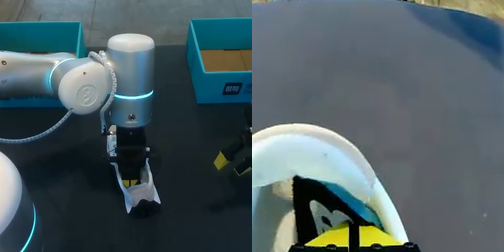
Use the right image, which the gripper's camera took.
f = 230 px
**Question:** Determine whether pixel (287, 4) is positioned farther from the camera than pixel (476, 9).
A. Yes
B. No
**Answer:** B. No

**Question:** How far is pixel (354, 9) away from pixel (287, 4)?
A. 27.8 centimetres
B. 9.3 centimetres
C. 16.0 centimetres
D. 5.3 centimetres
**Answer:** B. 9.3 centimetres

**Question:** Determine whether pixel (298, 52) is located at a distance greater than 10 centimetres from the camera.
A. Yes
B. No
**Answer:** A. Yes

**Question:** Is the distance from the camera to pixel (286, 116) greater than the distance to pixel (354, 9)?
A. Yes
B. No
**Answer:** B. No

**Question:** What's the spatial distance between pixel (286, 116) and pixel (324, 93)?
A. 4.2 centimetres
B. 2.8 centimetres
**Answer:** A. 4.2 centimetres

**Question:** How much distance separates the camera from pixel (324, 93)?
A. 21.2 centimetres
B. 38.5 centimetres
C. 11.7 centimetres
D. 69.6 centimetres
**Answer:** A. 21.2 centimetres

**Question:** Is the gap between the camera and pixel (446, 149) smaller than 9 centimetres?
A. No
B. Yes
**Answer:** A. No

